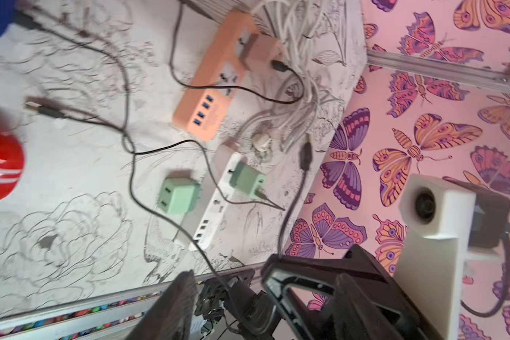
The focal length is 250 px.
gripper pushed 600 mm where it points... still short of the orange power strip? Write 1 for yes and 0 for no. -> 0
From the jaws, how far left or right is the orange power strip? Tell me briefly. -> Close to 79 mm left.
